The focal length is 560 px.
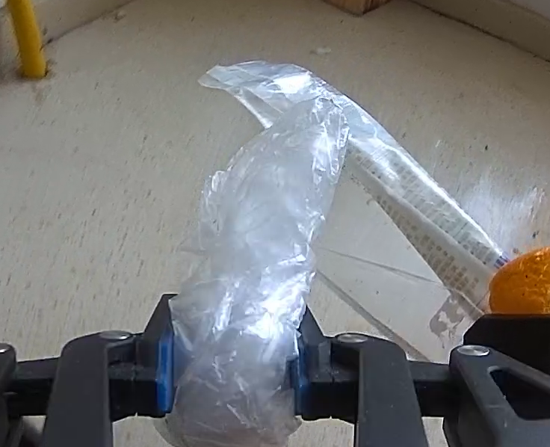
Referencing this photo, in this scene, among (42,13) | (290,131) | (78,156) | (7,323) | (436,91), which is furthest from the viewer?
(436,91)

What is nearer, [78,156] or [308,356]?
[308,356]

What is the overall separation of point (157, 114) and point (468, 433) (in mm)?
310

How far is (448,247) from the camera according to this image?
17.3 centimetres

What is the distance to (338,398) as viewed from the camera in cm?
9.9

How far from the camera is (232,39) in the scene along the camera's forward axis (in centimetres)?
43.4

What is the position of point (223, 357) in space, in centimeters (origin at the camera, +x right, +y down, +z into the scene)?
(-1.1, 2.8, 11.4)

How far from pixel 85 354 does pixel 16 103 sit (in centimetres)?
30.4

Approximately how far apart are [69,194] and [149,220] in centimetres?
4.9

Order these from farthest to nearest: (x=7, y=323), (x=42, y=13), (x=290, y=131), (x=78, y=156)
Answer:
(x=42, y=13), (x=78, y=156), (x=7, y=323), (x=290, y=131)

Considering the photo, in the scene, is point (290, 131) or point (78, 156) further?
point (78, 156)

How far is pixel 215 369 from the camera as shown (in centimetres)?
11.3

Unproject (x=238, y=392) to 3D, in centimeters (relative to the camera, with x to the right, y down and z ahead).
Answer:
(-0.7, 3.5, 11.2)

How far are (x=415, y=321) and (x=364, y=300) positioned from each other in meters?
0.031

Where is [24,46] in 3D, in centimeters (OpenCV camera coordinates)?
(-17.1, -12.0, 34.1)

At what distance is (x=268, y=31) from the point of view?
0.452m

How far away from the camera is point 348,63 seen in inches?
17.41

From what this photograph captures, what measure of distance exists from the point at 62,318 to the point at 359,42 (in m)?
0.351

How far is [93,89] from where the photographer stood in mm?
365

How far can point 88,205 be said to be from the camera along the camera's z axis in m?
0.288

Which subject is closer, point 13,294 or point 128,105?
point 13,294

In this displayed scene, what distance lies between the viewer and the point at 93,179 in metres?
0.303

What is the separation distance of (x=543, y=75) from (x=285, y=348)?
19.33 inches
